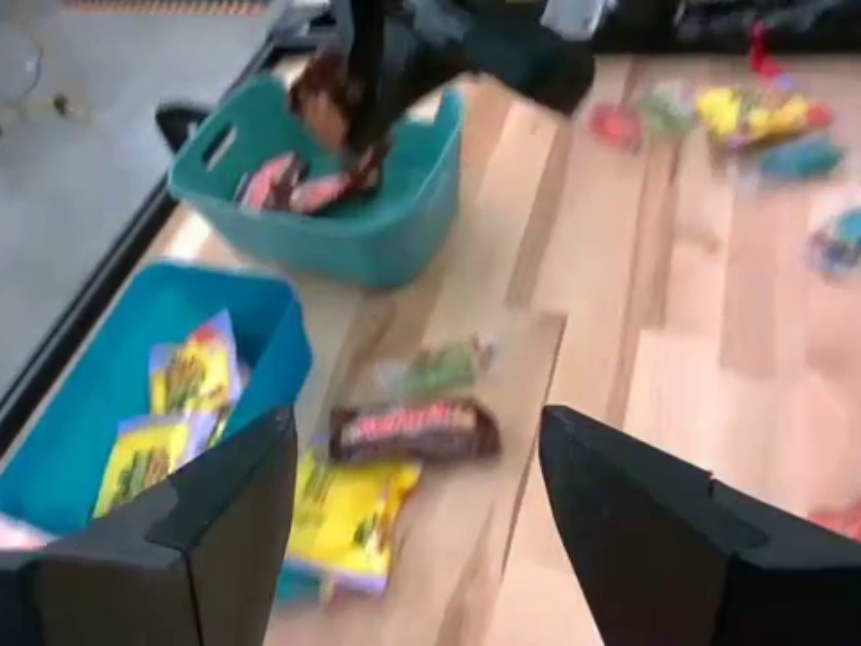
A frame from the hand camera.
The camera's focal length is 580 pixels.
Would you say the dark brown-red candy bar sits to the left of the gripper? True or false?
false
Would the yellow packet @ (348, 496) need to move right to be level horizontally with the gripper, the gripper staying put? True or false?
true
Based on the image, should the gripper go left or right to retreat from the blue bin @ (368, 244)?
right
Which vertical direction in the image leads the gripper away from the dark brown-red candy bar?
up
